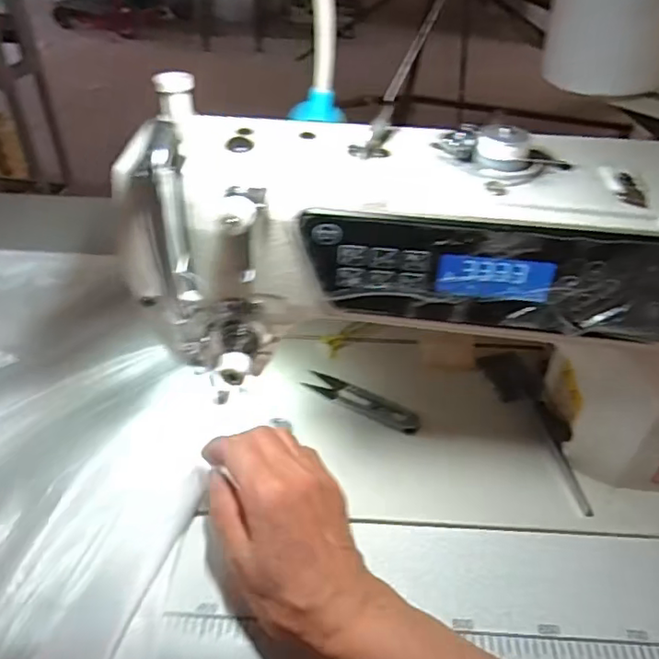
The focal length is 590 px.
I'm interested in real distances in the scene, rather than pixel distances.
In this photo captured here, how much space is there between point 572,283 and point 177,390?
29.5 cm

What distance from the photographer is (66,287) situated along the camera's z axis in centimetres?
51.6

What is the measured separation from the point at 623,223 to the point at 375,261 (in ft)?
0.388

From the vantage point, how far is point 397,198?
28.3 cm

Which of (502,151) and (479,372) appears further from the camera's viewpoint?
(479,372)

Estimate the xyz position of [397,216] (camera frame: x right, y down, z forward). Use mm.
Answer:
(33, -54, 282)

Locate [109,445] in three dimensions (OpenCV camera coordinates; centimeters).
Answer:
(-15.3, 8.1, 40.6)

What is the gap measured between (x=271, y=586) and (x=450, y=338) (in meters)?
0.261

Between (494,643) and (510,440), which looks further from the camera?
(510,440)

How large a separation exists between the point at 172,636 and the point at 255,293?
0.656 feet

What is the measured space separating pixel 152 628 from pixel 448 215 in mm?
278

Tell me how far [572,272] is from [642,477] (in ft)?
0.627

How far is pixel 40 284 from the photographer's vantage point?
1.677ft

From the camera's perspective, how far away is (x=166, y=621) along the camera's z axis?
1.103 feet

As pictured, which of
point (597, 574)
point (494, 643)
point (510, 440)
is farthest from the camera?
point (510, 440)

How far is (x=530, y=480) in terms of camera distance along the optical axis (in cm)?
41.6

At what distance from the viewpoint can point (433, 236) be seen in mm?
287

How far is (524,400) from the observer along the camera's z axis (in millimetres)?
454

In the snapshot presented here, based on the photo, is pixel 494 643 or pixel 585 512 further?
pixel 585 512

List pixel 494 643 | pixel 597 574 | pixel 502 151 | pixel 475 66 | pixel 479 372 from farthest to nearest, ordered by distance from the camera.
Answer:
pixel 475 66 → pixel 479 372 → pixel 597 574 → pixel 494 643 → pixel 502 151

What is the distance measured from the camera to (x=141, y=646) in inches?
12.86

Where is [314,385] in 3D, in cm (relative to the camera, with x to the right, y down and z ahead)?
(-1.2, 4.5, 47.4)

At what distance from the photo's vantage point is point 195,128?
31.2 centimetres
